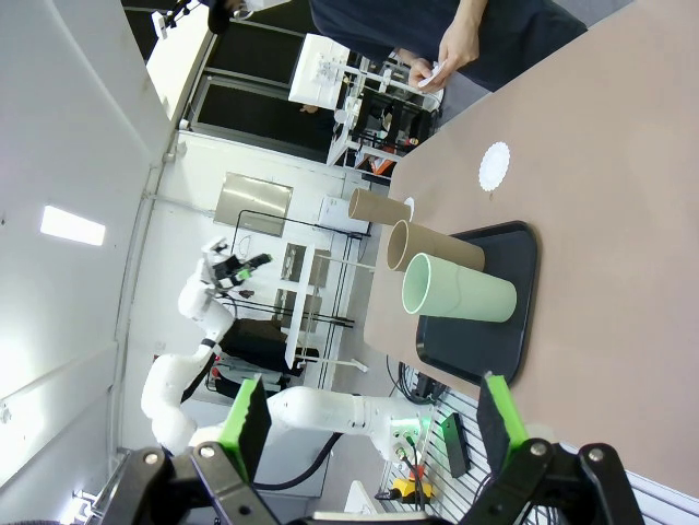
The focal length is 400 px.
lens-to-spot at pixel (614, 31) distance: 1.3 ft
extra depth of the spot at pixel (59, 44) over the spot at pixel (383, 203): 1.6 ft
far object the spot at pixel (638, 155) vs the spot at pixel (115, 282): The spot at pixel (115, 282)
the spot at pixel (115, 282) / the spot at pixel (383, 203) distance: 11.4 ft
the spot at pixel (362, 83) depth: 10.3 ft
